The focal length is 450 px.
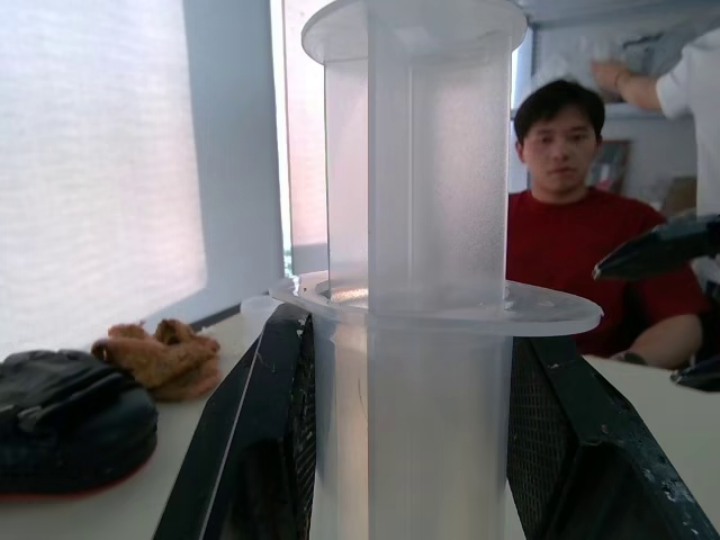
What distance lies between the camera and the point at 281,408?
0.062 metres

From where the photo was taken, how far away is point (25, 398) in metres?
0.372

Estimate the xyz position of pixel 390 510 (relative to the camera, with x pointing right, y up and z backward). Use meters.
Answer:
(0.006, -0.043, -0.079)

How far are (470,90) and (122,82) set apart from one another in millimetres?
847

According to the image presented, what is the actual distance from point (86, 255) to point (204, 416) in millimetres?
807

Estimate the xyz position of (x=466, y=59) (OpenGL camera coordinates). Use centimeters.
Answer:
(1.8, 3.6, -7.3)

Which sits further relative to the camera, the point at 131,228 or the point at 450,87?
the point at 131,228

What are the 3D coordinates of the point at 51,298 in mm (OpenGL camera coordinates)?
(-493, -42, -697)

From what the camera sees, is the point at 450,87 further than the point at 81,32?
No

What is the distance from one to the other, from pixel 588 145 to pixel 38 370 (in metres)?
1.052

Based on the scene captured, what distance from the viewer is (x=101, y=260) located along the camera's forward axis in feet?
2.498

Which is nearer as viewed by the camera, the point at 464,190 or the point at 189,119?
the point at 464,190

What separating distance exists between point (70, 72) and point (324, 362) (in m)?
0.796

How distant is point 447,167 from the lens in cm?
7.4

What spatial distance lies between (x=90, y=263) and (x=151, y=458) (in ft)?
1.527

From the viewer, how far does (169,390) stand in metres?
0.509

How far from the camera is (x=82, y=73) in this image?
2.240ft

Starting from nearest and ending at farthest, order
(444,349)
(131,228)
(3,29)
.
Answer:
(444,349) < (3,29) < (131,228)

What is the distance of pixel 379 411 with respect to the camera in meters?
0.076

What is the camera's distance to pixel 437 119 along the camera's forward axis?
7.3cm

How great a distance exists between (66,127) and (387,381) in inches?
31.16

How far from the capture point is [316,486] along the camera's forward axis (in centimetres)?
8.5

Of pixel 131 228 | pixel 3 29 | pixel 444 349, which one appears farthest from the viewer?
pixel 131 228
